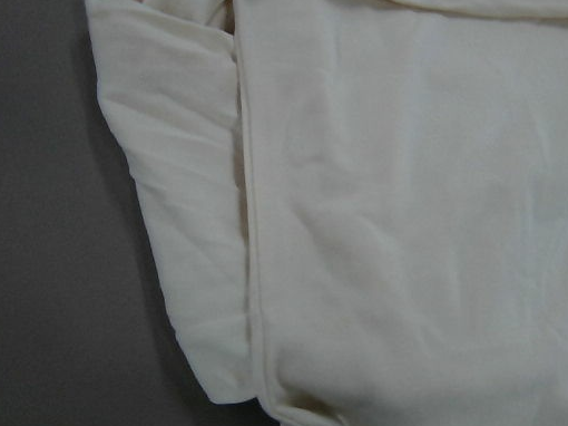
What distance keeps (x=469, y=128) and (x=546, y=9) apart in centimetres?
7.4

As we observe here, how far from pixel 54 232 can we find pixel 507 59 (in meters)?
0.184

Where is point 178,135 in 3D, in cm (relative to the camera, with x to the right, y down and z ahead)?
(-3.6, -2.6, 17.7)

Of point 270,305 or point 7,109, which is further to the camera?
point 7,109

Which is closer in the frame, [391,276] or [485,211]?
[391,276]

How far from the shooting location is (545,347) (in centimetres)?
18.2

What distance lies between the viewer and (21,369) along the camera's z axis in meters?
0.165

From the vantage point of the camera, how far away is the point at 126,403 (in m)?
0.167

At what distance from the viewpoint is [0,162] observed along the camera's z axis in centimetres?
17.6

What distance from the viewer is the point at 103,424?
165 millimetres

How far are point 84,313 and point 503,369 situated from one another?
0.138m

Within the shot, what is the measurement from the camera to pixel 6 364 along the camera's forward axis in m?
0.164

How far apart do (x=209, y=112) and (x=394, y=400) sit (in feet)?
0.365

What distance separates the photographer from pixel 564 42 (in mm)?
217

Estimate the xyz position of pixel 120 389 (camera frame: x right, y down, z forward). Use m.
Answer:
(-0.051, 0.056, 0.168)

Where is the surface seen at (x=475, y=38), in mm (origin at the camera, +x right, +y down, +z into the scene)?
(79, -72, 208)

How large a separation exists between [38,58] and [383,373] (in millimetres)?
157

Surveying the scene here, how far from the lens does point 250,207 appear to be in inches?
6.68

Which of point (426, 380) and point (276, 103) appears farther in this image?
point (276, 103)

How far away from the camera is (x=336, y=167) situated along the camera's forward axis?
17.6 centimetres

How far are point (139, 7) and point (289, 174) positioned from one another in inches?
3.03
